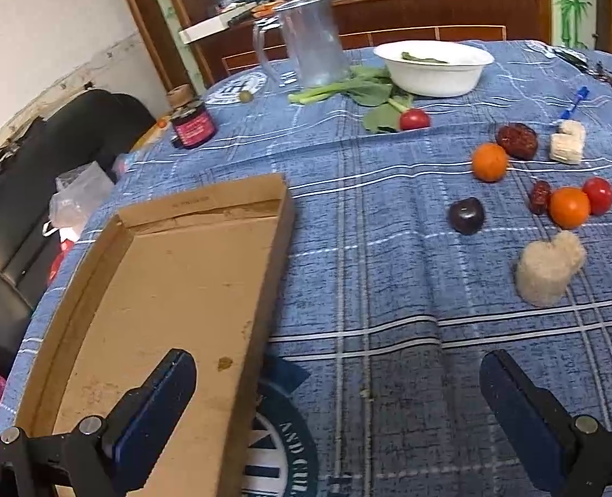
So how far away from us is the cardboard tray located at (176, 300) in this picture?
roughly 25.6 cm
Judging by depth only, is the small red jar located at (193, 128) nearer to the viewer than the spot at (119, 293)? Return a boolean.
false
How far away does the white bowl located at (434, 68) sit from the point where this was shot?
roughly 31.6 cm
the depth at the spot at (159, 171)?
roughly 42.6 cm
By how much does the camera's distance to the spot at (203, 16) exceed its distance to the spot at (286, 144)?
roughly 73.8 cm
